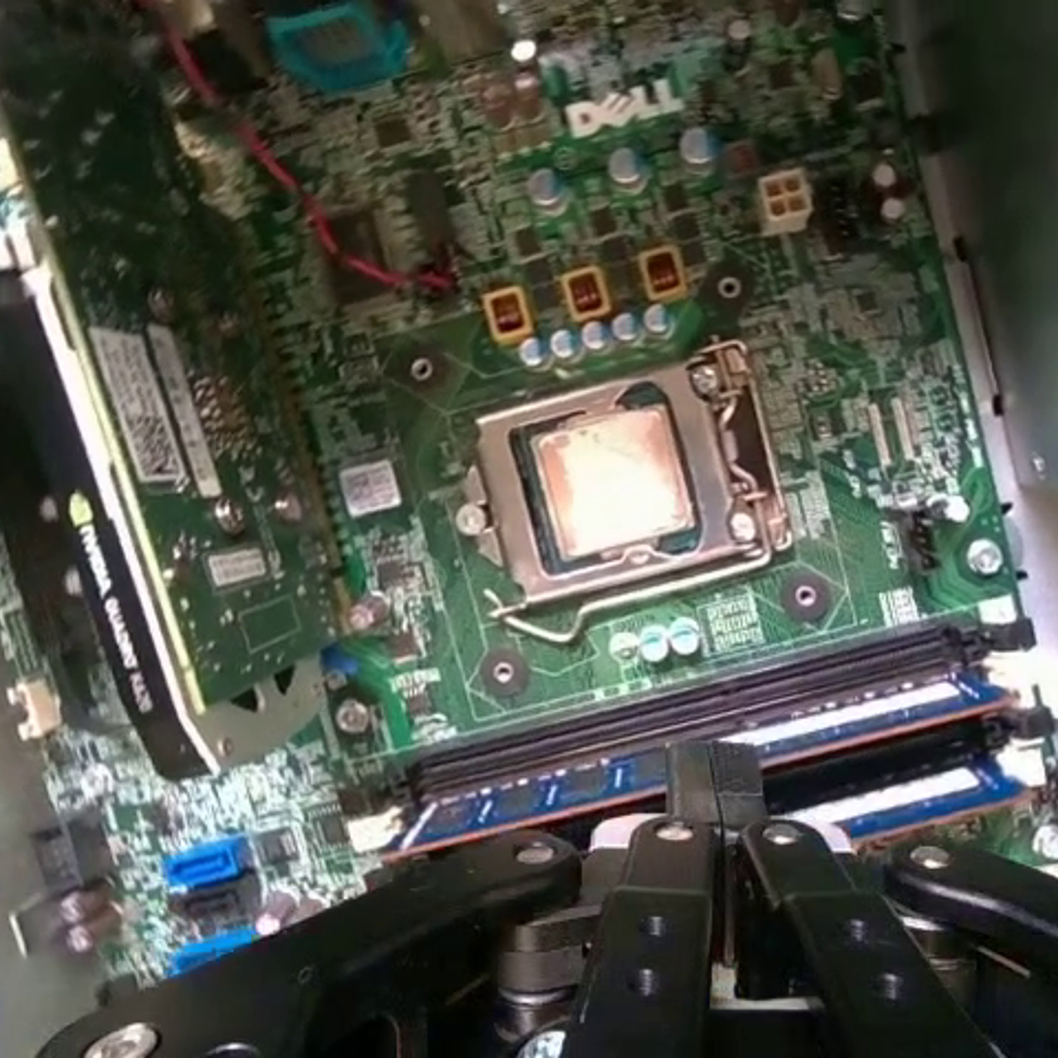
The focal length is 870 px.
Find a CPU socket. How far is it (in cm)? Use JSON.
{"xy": [627, 490], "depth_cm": 20.3}
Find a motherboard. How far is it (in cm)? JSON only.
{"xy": [519, 353], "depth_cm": 20.4}
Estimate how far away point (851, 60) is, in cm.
20.0
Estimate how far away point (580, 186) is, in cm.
20.3
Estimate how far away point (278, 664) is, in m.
0.168
